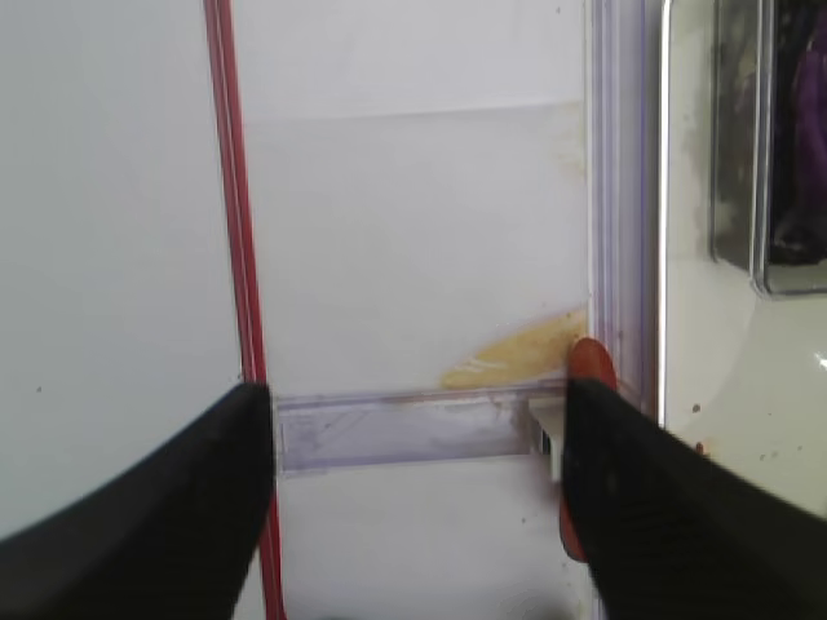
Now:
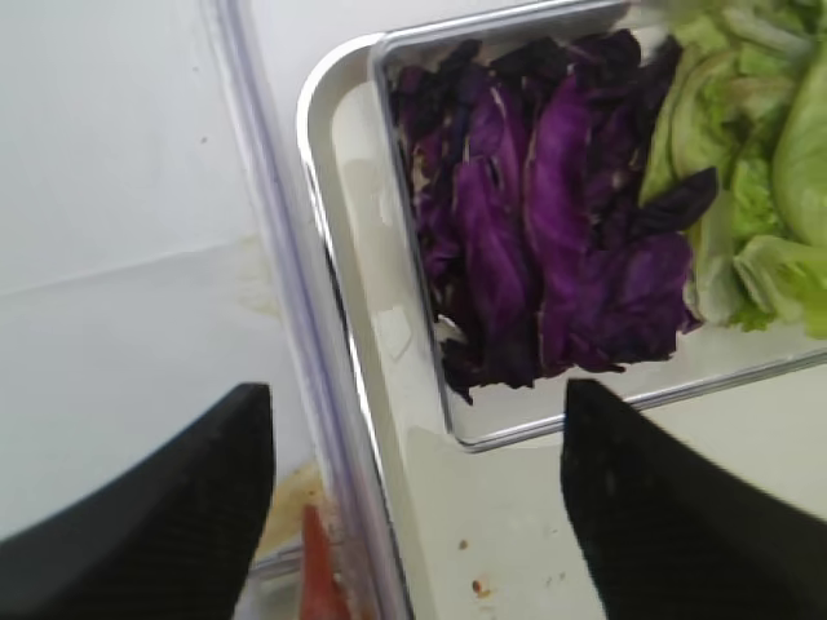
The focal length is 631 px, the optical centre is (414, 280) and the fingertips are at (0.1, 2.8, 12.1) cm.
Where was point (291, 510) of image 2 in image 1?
[557, 347]
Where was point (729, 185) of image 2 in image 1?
out of view
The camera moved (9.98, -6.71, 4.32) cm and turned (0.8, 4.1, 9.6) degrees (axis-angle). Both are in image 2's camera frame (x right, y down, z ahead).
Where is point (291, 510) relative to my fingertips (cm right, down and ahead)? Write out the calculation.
In image 1: (557, 347)
Lens distortion: small
With the camera's turn undone = (557, 347) rotated by (-0.8, -4.1, -9.6) degrees = (520, 334)
Parallax in x = 520 - 291 = 229 px
Pixels from centre = 520 - 414 = 106 px
Depth = (focal length * move right - pixels from centre * move ahead) / parallax = (631 * 9.98 - 106 * 4.32) / 229 = (6297.38 - 457.92) / 229 = 5839.46 / 229 = 25.5 cm
Right of the camera = (x - centre x) * depth / focal length = (291 - 414) * 25.5 / 631 = -5.0 cm
Down from the camera = (y - centre y) * depth / focal length = (510 - 280) * 25.5 / 631 = 9.3 cm
From the fingertips = (right, down, depth) - fingertips = (-5.0, 9.3, 25.5) - (0.1, 2.8, 12.1) = (-5.1, 6.5, 13.4) cm
If I closed now, would that point be between the fingertips? no
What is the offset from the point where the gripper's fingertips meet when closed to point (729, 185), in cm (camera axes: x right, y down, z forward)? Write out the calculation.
In image 1: out of view, so can't triangulate
Depth by eye ≈ 23.7 cm
Right of the camera = (x - centre x) * depth / focal length = (729 - 414) * 23.7 / 631 = 11.8 cm
Down from the camera = (y - centre y) * depth / focal length = (185 - 280) * 23.7 / 631 = -3.6 cm
From the fingertips = (right, down, depth) - fingertips = (11.8, -3.6, 23.7) - (0.1, 2.8, 12.1) = (11.7, -6.4, 11.6) cm
If I closed now, would that point be between the fingertips? no
